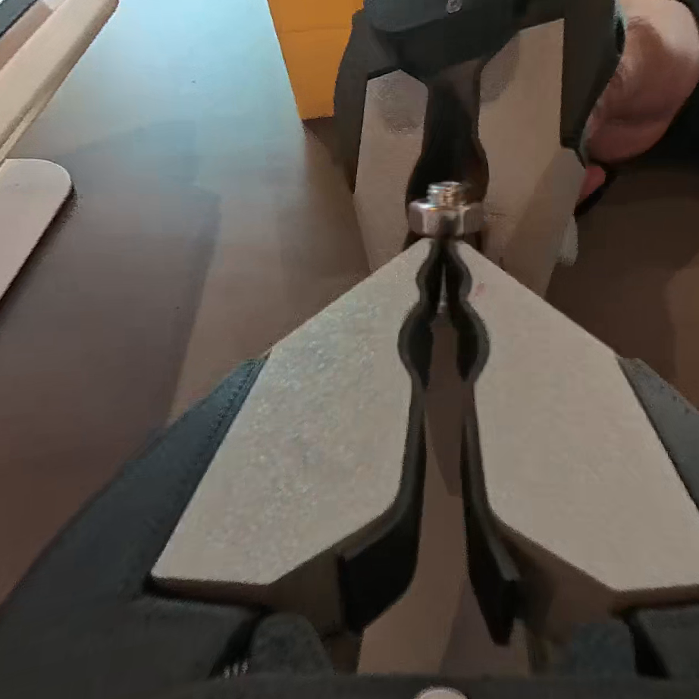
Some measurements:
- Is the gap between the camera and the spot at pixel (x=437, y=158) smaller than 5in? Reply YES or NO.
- NO
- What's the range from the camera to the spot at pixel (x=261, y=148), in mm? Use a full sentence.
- The range from the camera to the spot at pixel (x=261, y=148) is 321mm.
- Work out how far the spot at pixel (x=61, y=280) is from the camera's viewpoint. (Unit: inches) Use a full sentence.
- Seen from the camera, the spot at pixel (x=61, y=280) lies at a depth of 10.7in.
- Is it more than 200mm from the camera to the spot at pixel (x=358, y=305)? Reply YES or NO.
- NO
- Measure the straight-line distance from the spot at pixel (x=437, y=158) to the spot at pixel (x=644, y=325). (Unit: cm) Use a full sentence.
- The estimated distance from the spot at pixel (x=644, y=325) to the spot at pixel (x=437, y=158) is 10.7cm.
